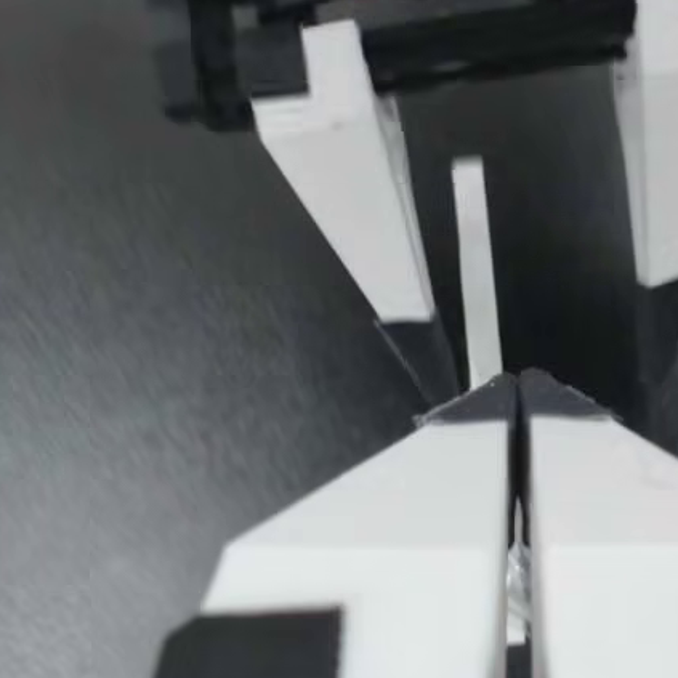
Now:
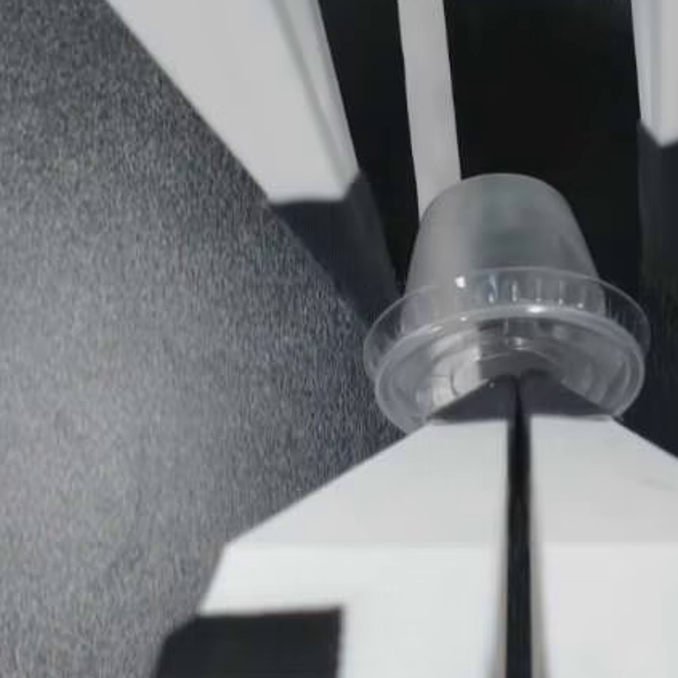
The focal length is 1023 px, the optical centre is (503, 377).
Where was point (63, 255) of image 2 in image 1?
[221, 473]
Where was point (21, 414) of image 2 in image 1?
[181, 590]
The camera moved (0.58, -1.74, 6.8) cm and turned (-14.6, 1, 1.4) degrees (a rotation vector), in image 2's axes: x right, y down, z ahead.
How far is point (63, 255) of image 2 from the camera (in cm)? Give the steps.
Same point in image 1: (221, 473)
Lens distortion: small
Corrected for the turn = (221, 473) rotated by (14.6, -1, -1.4) degrees = (199, 218)
Disparity in x = 199 - 63 = 136 px
Pixels from centre = 199 - 503 = -304 px
Depth = (focal length * move right - pixels from centre * move ahead) / disparity = (1023 * 0.58 - (-304) * 6.8) / 136 = (593.34 - (-2067.2)) / 136 = 2660.54 / 136 = 19.6 cm
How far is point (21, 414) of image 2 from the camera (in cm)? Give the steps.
Same point in image 1: (181, 590)
Lens distortion: small
Corrected for the turn = (181, 590) rotated by (14.6, -1, -1.4) degrees = (170, 335)
Disparity in x = 170 - 21 = 149 px
Pixels from centre = 170 - 503 = -333 px
Depth = (focal length * move right - pixels from centre * move ahead) / disparity = (1023 * 0.58 - (-333) * 6.8) / 149 = (593.34 - (-2264.4)) / 149 = 2857.74 / 149 = 19.2 cm
